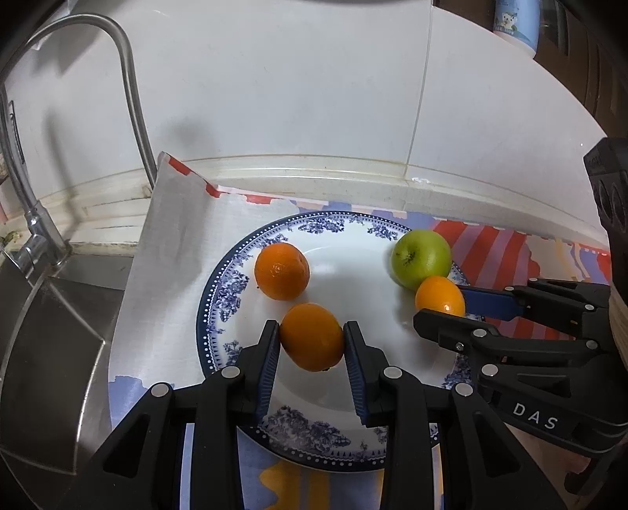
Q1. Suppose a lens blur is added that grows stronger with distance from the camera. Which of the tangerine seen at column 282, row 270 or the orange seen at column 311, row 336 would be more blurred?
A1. the tangerine

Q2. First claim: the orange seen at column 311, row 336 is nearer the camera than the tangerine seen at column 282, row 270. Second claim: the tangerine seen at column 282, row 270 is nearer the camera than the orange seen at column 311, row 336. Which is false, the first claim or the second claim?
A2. the second claim

